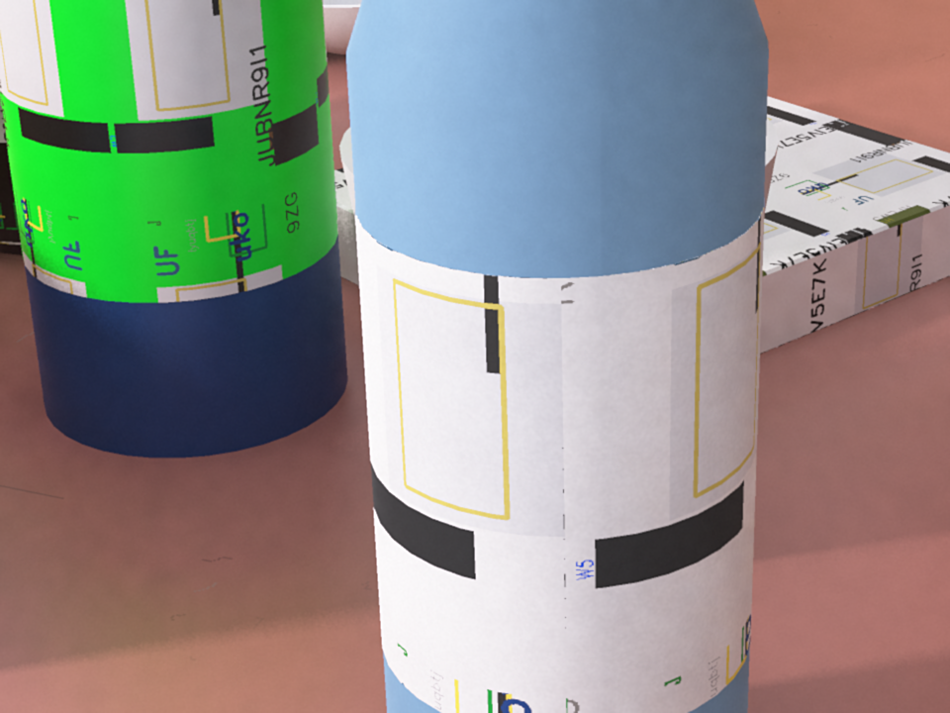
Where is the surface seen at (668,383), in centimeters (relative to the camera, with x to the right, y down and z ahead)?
(2.7, 0.4, 27.7)

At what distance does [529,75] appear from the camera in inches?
10.10

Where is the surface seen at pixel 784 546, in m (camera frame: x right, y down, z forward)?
(0.066, 0.040, 0.423)

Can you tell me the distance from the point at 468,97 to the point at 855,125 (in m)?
0.357

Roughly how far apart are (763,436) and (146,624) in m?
0.153

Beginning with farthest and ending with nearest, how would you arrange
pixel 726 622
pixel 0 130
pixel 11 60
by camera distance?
pixel 0 130
pixel 11 60
pixel 726 622

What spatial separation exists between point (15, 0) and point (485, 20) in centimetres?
20.4

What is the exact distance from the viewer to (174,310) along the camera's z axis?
0.452 meters

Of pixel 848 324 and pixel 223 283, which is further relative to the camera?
pixel 848 324

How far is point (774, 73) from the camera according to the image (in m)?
0.718

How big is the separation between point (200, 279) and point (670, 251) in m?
0.201

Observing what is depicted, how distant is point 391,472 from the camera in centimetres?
29.6

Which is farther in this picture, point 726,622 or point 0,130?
point 0,130

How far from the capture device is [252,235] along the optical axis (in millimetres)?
451

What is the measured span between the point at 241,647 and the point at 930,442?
171mm

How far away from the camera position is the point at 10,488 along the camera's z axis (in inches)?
18.00

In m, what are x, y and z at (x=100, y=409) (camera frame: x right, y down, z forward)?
(-0.088, 0.012, 0.467)

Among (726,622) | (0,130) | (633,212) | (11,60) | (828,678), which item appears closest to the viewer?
(633,212)

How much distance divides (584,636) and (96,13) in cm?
19.8

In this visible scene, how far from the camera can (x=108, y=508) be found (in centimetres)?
44.8

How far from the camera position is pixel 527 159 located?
0.852 ft

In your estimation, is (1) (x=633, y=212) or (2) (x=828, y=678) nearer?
(1) (x=633, y=212)

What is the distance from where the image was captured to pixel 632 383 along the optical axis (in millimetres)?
275
